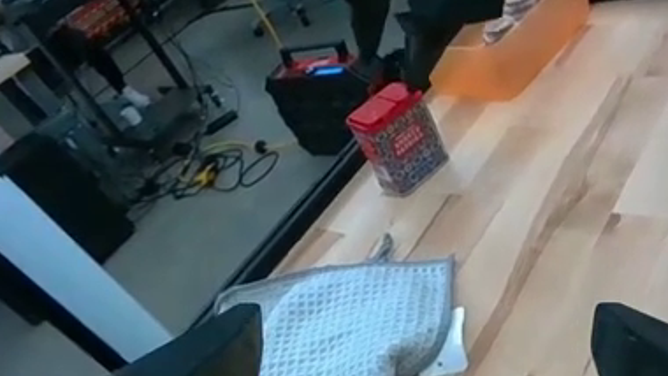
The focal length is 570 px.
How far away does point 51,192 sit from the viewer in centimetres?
272.3

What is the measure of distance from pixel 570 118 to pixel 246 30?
4534 millimetres

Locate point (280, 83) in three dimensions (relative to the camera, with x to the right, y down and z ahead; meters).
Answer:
(-0.212, -0.421, 2.376)

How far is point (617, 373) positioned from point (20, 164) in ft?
9.613

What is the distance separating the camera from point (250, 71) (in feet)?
13.128

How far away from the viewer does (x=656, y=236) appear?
373mm

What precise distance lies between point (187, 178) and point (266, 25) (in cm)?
177.8

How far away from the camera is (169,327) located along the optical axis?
2166 mm

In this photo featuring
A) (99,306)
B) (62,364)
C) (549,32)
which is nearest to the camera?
(549,32)

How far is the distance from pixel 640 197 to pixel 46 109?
327.2cm

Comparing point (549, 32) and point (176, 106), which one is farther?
point (176, 106)

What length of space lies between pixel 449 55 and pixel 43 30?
326.6cm

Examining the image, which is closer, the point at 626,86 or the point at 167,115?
the point at 626,86

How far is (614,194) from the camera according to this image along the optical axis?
1.382ft

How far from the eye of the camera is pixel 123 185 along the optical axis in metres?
3.313

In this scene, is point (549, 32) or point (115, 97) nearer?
point (549, 32)

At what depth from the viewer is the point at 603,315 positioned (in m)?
0.100

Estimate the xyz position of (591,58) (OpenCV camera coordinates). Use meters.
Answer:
(0.265, -0.132, 0.574)

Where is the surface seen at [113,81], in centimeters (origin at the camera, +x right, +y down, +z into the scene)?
(-137.2, -65.8, 373.0)

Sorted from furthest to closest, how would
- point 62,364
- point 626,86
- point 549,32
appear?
point 62,364 → point 549,32 → point 626,86

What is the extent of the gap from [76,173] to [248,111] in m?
1.046

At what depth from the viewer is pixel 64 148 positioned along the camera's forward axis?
9.229 feet

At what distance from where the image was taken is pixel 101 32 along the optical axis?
3.859 m
